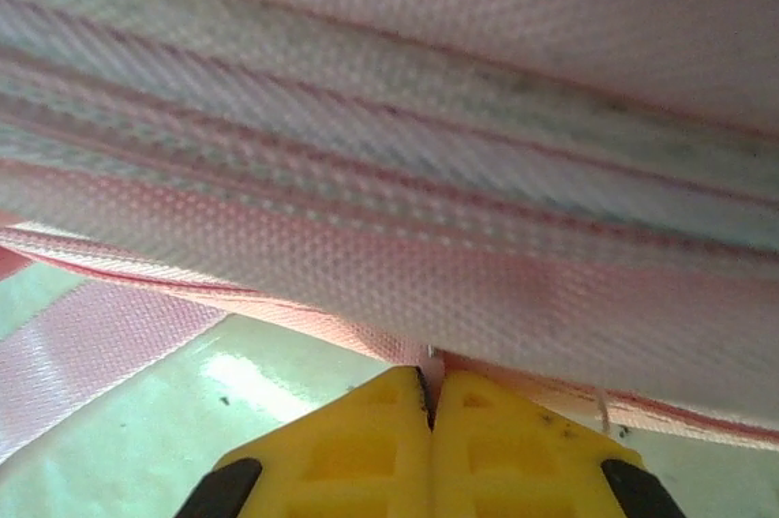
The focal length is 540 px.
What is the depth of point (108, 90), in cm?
6.3
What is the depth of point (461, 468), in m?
0.062
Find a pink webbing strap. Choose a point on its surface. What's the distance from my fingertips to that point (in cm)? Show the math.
Where the fingertips would meet: pixel (435, 400), depth ≈ 9.3 cm
Pink webbing strap: pixel (105, 331), depth ≈ 12.1 cm
Forward = object depth - fingertip depth = 12.1 - 9.3 = 2.8 cm
Right of the fingertips ≈ -7.5 cm
Down from the fingertips ≈ -0.5 cm
Straight-line distance = √(forward² + right² + down²) = √(2.8² + (-7.5)² + (-0.5)²) = 8.0 cm
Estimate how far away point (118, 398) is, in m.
0.121
